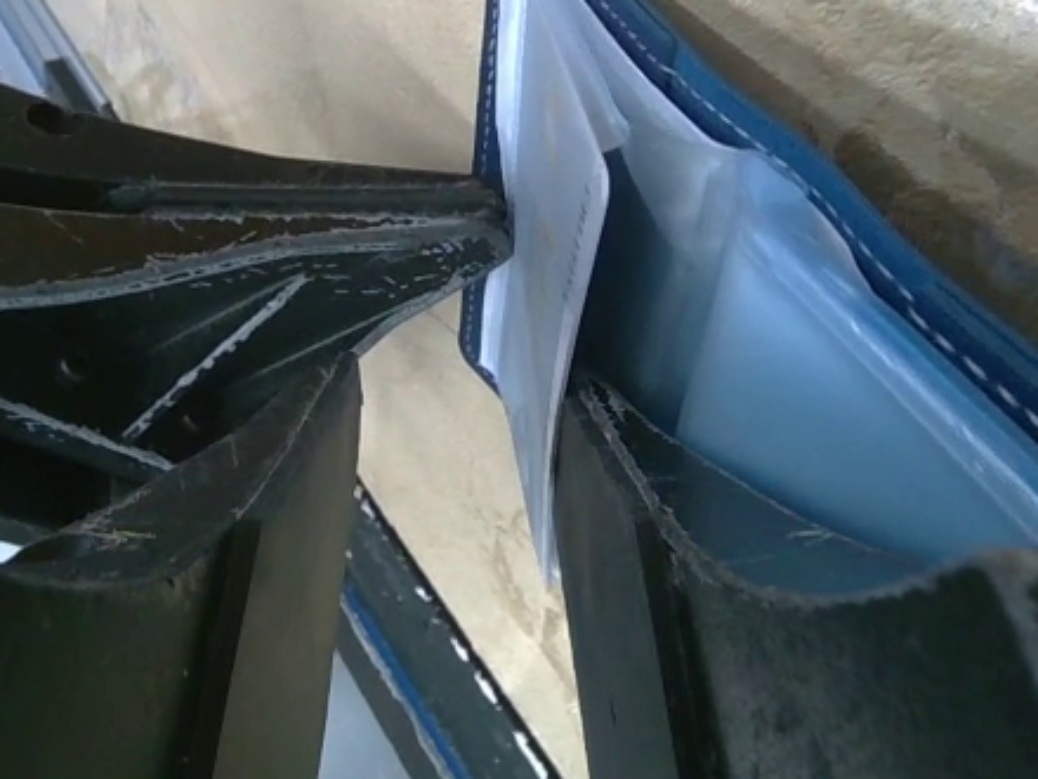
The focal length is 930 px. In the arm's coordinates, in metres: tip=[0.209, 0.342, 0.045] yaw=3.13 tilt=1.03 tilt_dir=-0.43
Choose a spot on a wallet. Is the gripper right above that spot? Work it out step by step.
Wallet: pixel (864, 433)
Spot straight below the gripper: (542, 334)
Offset right in the image: about 0.056 m
Offset up in the image: about 0.016 m (measured parallel to the ground, though from here the point appears below the landing spot)
Image right, in the arm's axes = (cos(yaw), sin(yaw)) = (cos(3.13), sin(3.13)) = (-1.000, 0.012)
Image up, in the arm's axes = (-sin(yaw), cos(yaw)) = (-0.012, -1.000)
Move = offset right * image right + offset up * image up = 0.056 * (-1.000, 0.012) + 0.016 * (-0.012, -1.000) = (-0.056, -0.015) m
Goal = tip + move = (0.209, 0.342) + (-0.056, -0.015) = (0.153, 0.327) m
Distance to move = sqrt((-0.056)^2 + (-0.015)^2) = 0.058 m
Lined up (within 0.02 m)? 0.058 >= 0.02, so no
